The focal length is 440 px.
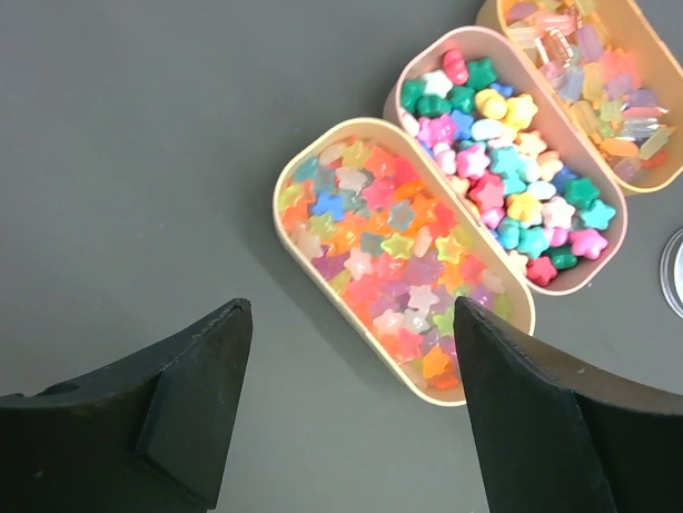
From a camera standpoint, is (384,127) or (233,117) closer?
(384,127)

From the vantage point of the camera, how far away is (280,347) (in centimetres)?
29.5

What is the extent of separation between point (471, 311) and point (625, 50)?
1.065 ft

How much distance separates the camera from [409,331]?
0.290 meters

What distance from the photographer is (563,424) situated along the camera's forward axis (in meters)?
0.071

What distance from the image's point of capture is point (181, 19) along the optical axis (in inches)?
11.52

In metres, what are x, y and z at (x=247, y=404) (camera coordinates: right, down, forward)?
(-0.062, 0.098, 0.289)

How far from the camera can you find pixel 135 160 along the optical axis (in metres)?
0.283

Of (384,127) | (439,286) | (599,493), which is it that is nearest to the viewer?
(599,493)

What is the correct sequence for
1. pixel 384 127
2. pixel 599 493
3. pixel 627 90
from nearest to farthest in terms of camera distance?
1. pixel 599 493
2. pixel 384 127
3. pixel 627 90

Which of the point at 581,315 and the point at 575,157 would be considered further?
the point at 581,315

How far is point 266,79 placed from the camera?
301 millimetres

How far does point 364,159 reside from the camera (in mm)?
288

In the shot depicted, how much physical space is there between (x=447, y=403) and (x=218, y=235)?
182mm

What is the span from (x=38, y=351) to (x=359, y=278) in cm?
20.4

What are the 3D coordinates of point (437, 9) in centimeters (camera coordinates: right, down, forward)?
(7.4, -18.9, 32.8)

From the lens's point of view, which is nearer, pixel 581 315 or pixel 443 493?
pixel 443 493

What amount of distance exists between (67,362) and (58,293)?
43mm

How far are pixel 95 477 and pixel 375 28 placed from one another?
32.9cm

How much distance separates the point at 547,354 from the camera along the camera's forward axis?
0.094 m

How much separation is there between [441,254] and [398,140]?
0.262 ft

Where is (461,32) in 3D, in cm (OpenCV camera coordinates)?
(8.0, -14.9, 28.5)

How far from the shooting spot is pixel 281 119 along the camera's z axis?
11.88 inches
